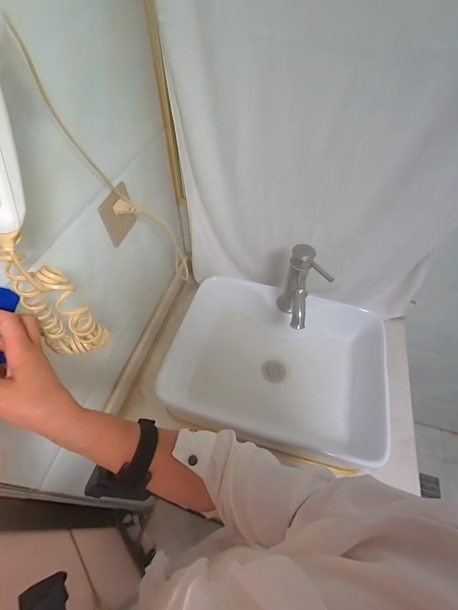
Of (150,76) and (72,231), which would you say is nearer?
(72,231)

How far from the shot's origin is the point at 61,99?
1.242 feet

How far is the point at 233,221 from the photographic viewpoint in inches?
28.89

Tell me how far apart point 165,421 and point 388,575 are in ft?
1.869

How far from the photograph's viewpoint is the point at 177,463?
32.5 centimetres

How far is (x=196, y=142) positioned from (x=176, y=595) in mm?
693

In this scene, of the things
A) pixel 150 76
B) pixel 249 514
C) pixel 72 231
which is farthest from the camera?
pixel 150 76

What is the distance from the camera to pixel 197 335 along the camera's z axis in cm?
73.0

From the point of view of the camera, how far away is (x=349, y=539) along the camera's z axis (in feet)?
0.684

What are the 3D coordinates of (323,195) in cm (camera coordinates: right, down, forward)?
(21.1, -24.4, 63.7)

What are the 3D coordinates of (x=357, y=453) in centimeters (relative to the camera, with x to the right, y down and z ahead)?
(26.1, 30.3, 58.1)

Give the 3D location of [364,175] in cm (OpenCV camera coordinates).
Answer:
(28.2, -26.8, 59.2)

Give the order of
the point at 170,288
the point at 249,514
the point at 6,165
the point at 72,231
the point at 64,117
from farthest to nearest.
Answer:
1. the point at 170,288
2. the point at 72,231
3. the point at 64,117
4. the point at 249,514
5. the point at 6,165

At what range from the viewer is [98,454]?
0.310 metres

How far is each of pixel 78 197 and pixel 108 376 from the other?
36.9cm

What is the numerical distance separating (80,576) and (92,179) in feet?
2.847

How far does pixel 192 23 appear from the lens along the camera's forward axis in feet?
1.489

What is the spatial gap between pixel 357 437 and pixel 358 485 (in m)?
0.412

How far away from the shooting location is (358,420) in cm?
62.9

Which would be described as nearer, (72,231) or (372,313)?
(72,231)

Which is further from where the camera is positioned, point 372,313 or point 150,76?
point 372,313

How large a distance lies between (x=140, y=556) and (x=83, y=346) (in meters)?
1.137

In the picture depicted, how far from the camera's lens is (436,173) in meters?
0.723
